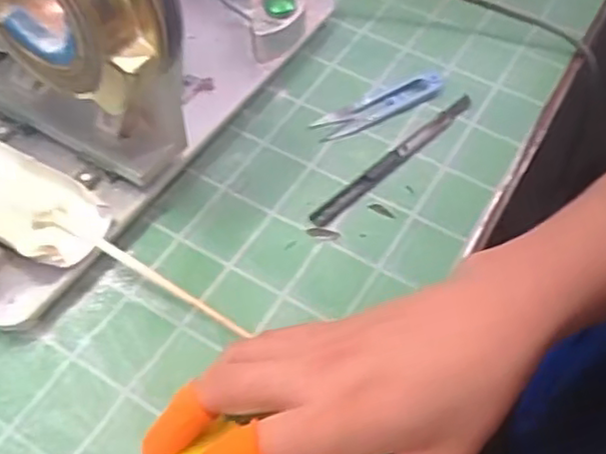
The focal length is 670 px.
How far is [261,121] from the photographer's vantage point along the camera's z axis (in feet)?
1.561

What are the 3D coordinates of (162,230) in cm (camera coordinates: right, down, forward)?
(-8.8, 0.2, 42.1)

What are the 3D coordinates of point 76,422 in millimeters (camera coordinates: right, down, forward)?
(-118, 102, 348)

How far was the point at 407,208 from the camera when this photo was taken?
1.427 ft

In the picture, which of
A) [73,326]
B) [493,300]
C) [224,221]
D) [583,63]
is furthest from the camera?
[583,63]

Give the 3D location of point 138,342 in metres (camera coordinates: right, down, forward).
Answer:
(-0.092, 0.065, 0.374)

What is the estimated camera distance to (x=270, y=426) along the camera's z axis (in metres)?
0.284

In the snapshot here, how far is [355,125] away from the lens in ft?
1.565

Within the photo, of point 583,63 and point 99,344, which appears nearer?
point 99,344

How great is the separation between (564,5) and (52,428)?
1.683 ft

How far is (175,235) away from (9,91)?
144 mm

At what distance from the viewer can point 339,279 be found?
0.402 m

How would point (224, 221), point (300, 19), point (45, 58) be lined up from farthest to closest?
point (300, 19) → point (224, 221) → point (45, 58)

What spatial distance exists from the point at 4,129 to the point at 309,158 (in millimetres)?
201

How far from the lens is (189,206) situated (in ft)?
1.419

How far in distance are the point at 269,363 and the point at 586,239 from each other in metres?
0.165

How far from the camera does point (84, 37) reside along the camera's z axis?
0.997 ft

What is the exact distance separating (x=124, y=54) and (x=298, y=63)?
21.9 centimetres

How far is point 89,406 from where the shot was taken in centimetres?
35.3

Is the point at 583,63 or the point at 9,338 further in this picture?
the point at 583,63

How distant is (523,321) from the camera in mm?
291

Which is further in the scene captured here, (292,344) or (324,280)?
(324,280)

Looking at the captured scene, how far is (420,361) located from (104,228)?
0.693ft
